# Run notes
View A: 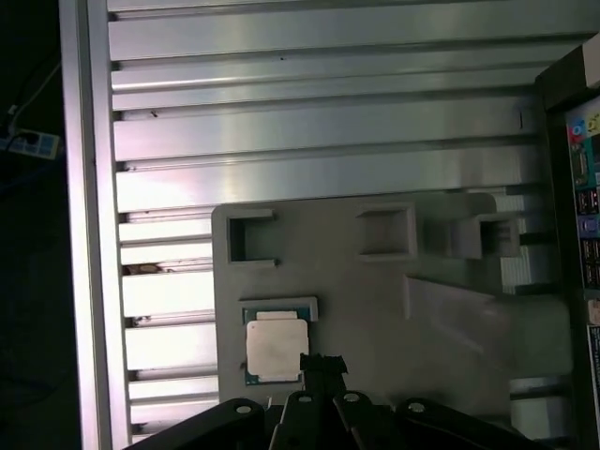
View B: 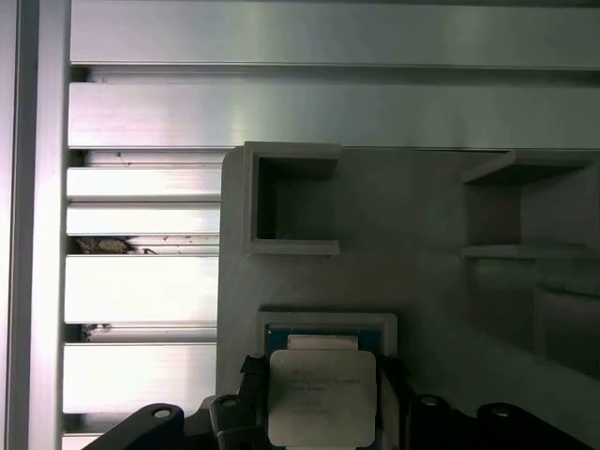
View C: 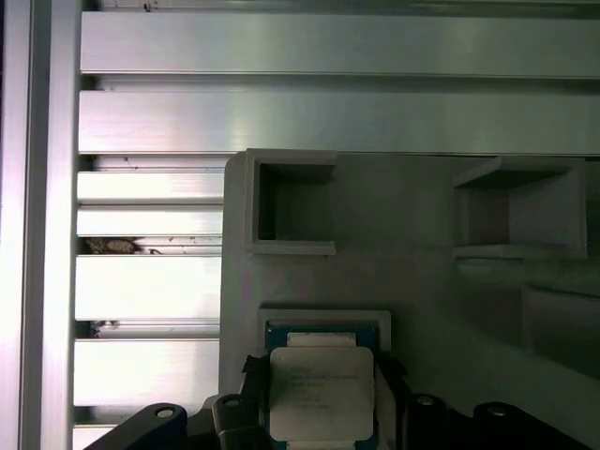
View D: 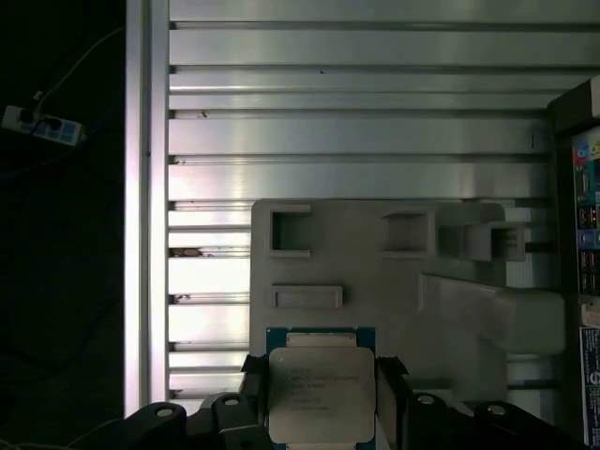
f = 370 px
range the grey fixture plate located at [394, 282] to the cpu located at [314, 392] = 186 millimeters
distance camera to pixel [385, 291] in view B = 163 millimeters
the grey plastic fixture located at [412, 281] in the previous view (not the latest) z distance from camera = 172 millimeters
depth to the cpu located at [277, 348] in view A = 260 millimeters
